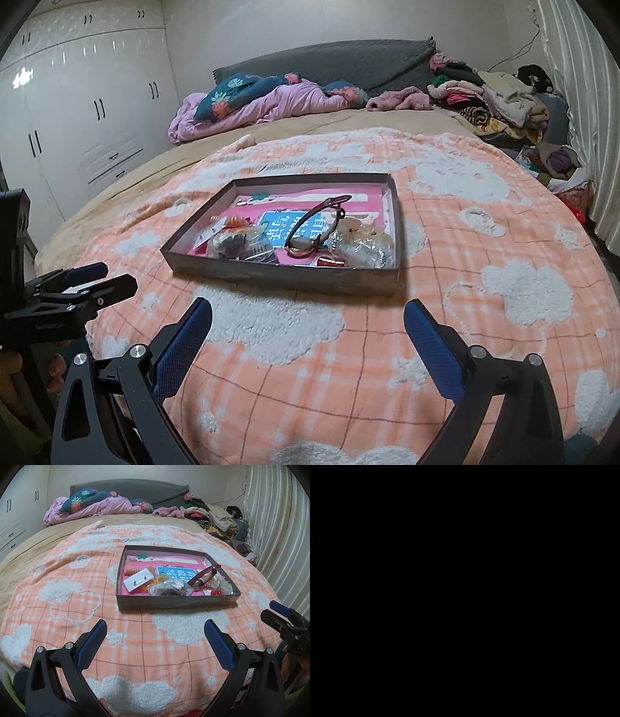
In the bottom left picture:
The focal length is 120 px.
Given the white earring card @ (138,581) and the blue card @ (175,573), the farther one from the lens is the blue card.
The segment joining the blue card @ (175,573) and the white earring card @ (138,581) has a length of 12.4 cm.
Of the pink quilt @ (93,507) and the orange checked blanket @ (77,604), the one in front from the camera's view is the orange checked blanket.
